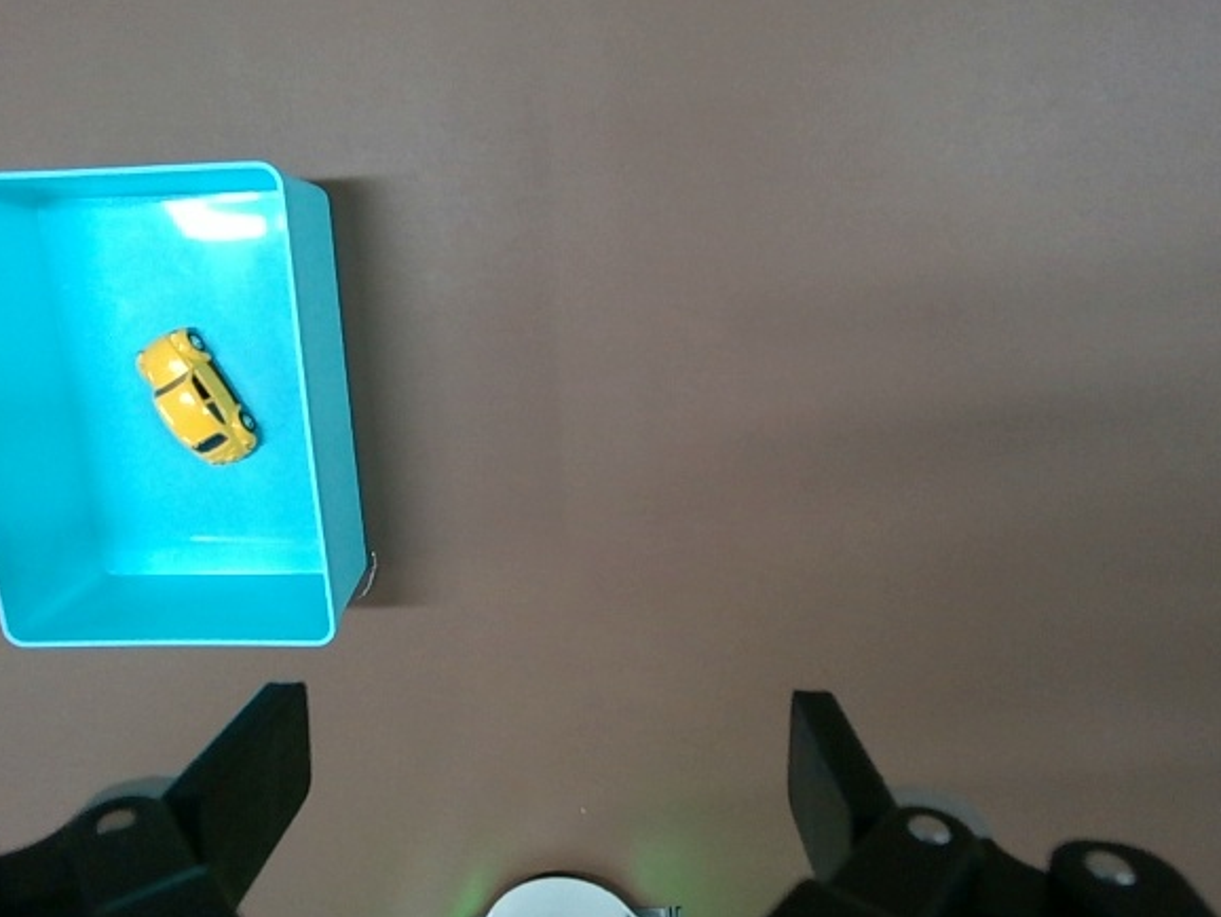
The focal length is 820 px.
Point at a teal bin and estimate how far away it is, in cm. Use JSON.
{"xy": [123, 544], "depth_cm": 66.2}
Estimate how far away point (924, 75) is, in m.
0.556
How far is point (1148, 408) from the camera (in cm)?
60.5
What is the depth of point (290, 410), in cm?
63.1
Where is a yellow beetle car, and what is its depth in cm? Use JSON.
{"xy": [199, 406], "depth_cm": 59.6}
